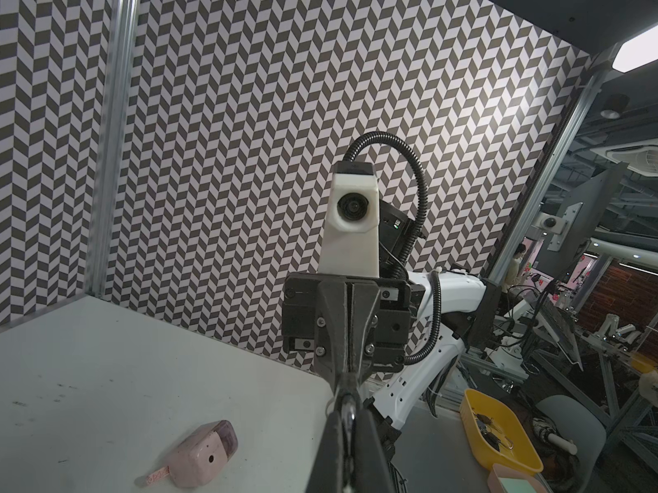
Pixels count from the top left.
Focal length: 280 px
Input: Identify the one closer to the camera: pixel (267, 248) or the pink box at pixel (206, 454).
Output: the pink box at pixel (206, 454)
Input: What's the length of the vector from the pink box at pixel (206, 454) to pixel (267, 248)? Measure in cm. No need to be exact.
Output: 47 cm
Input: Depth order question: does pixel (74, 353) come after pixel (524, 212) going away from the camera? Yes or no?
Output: no
